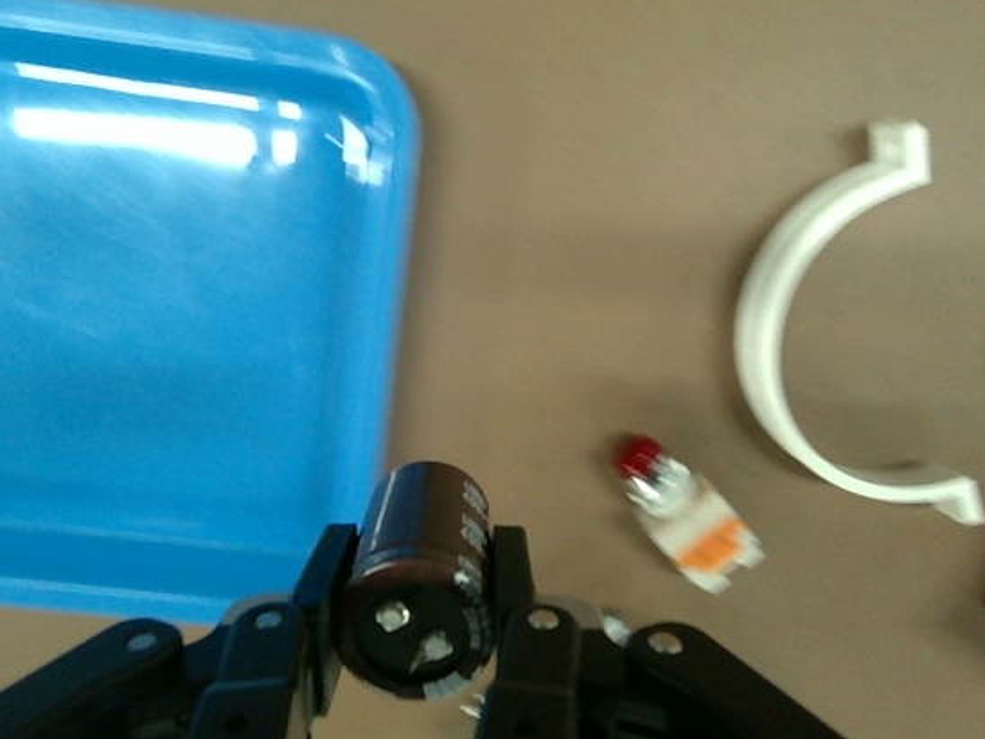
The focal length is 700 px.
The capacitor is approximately 1 in in width.
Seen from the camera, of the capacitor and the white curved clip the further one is the white curved clip.
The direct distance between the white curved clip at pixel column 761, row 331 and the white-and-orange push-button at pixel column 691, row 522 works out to 4 in.
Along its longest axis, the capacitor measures 2 in.
